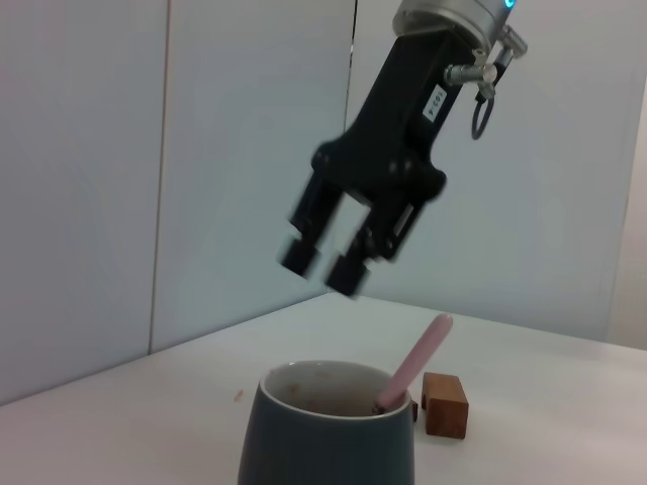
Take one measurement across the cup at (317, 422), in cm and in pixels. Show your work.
Physical span ≈ 8.2 cm
Edge pixels: (248, 422), (412, 422)
Span in the image = 412 - 248 = 164 px
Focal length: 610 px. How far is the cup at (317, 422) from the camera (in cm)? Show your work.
Distance = focal length * physical span / span in the image = 610 * 8.2 / 164 = 30.5 cm
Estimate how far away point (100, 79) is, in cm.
49.6
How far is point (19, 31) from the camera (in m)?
0.428
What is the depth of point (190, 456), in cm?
41.2
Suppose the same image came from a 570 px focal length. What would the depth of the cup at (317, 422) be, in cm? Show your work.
Distance = focal length * physical span / span in the image = 570 * 8.2 / 164 = 28.5 cm
